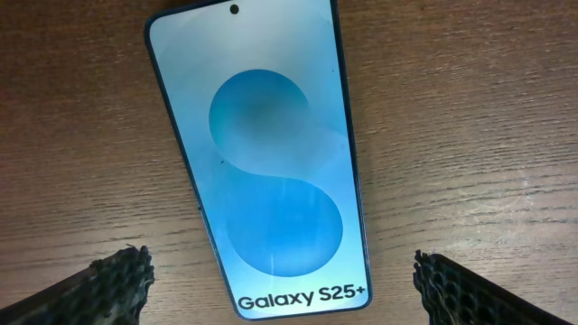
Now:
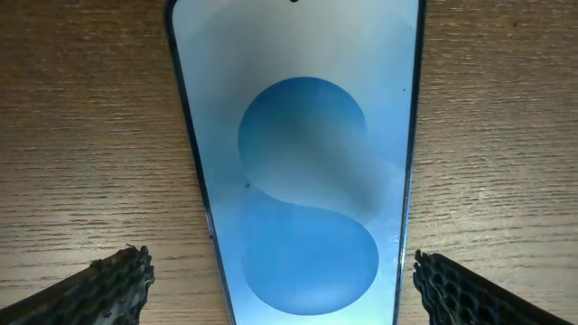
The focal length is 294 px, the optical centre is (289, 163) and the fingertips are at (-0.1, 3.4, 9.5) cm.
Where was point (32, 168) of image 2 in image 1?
[63, 164]
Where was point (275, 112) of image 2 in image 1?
[236, 100]
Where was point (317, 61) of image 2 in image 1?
[262, 57]
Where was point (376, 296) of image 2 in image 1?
[346, 252]
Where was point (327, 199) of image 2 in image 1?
[287, 168]
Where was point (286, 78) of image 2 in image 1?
[239, 72]
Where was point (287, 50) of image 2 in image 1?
[237, 51]
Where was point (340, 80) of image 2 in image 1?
[279, 69]
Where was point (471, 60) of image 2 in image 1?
[392, 42]
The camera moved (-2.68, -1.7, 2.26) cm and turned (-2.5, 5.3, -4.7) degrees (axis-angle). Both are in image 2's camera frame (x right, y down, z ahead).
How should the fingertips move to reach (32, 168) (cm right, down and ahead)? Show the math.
Match in image 1: (63, 164)
Lens distortion: small
With the camera's turn undone = (63, 164) rotated by (2.5, -5.3, 4.7) degrees = (17, 129)
Shift in y = 129 − 168 = -39 px
Pixels from centre = 129 − 163 = -34 px
Depth = (focal length × move down − pixels from centre × move ahead) ÷ shift = (294 × (-1.7) − (-34) × 2.26) ÷ (-39) = (-499.8 − (-76.84)) ÷ (-39) = -422.96 ÷ (-39) = 10.8 cm
Right of the camera = (x − centre x) × depth ÷ focal length = (32 − 289) × 10.8 ÷ 294 = -9.4 cm
Down from the camera = (y − centre y) × depth ÷ focal length = (168 − 163) × 10.8 ÷ 294 = 0.2 cm
Offset = (right, down, depth) − fingertips = (-9.4, 0.2, 10.8) − (-0.1, 3.4, 9.5) = (-9.3, -3.2, 1.3) cm
Between the fingers? no
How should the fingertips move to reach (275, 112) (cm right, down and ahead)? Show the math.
Match in image 1: (236, 100)
Lens distortion: small
With the camera's turn undone = (236, 100) rotated by (2.5, -5.3, 4.7) degrees = (213, 80)
Shift in x = 213 − 275 = -62 px
Pixels from centre = 213 − 289 = -76 px
Depth = (focal length × move right − pixels from centre × move ahead) ÷ shift = (294 × (-2.68) − (-76) × 2.26) ÷ (-62) = (-787.92 − (-171.76)) ÷ (-62) = -616.16 ÷ (-62) = 9.9 cm
Right of the camera = (x − centre x) × depth ÷ focal length = (275 − 289) × 9.9 ÷ 294 = -0.5 cm
Down from the camera = (y − centre y) × depth ÷ focal length = (112 − 163) × 9.9 ÷ 294 = -1.7 cm
Offset = (right, down, depth) − fingertips = (-0.5, -1.7, 9.9) − (-0.1, 3.4, 9.5) = (-0.4, -5.1, 0.4) cm
Between the fingers? no
